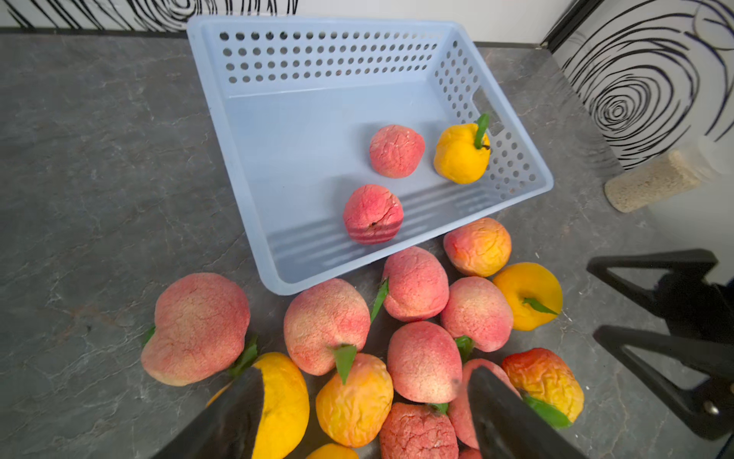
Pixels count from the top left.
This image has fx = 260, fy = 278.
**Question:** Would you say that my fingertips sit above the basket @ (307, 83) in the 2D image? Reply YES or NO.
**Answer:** NO.

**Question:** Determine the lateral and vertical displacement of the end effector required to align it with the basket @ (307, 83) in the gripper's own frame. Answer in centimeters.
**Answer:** In the end effector's frame, pointing the fingers straight at the basket @ (307, 83) calls for a shift of 7.5 cm left and 9.8 cm up.

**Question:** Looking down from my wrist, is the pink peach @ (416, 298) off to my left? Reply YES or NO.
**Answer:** NO

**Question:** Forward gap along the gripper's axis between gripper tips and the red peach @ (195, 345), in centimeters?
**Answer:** I'd say 6.2 cm.

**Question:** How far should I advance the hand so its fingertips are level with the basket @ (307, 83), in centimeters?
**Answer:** 32.0 cm from the fingertips.

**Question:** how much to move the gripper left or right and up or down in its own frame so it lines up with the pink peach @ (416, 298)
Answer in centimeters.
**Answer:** It's 4.8 cm right and 7.0 cm down in the gripper's frame.

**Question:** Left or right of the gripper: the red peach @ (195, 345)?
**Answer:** Left!

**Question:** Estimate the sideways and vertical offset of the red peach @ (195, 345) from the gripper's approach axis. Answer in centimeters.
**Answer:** To center the red peach @ (195, 345) on the tool axis, the gripper moves 11.6 cm left and 5.6 cm down.

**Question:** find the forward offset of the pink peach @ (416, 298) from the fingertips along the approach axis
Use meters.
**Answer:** Around 0.122 m to go.

